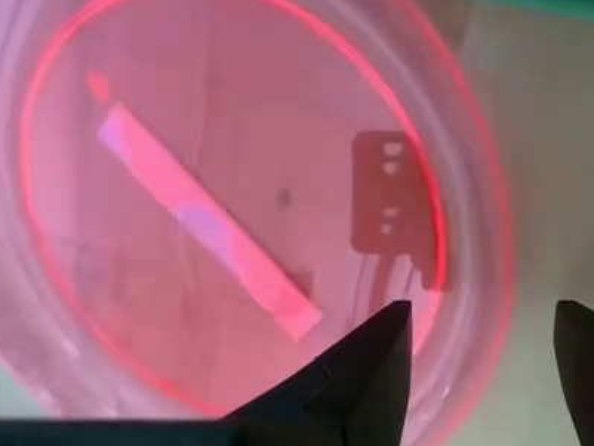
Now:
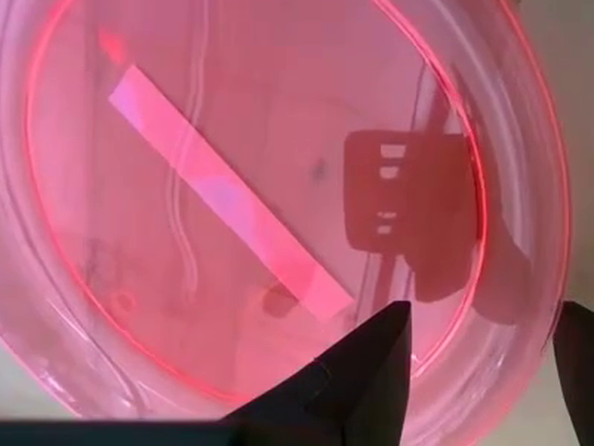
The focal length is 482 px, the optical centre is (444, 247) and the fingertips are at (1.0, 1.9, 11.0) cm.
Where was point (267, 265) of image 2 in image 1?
[243, 285]
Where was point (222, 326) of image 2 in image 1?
[198, 343]
